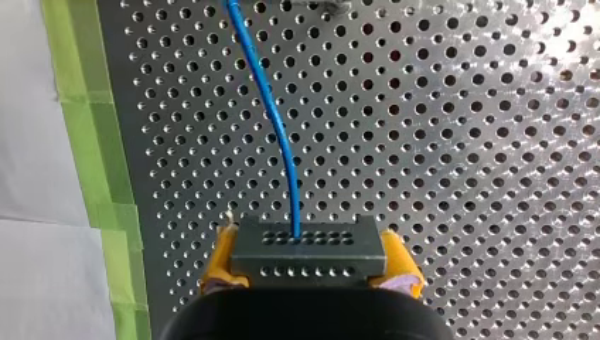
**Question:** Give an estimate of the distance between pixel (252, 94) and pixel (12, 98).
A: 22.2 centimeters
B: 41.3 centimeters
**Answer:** A

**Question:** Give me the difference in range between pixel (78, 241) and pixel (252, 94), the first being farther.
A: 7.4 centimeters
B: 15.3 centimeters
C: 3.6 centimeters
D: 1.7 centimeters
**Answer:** A

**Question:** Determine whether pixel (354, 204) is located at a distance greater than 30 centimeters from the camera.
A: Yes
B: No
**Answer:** A

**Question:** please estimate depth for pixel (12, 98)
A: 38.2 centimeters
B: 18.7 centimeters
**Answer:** A

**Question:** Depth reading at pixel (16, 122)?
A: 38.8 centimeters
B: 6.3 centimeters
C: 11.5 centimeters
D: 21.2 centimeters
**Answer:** A

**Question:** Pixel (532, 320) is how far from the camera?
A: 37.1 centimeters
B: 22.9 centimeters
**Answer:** A

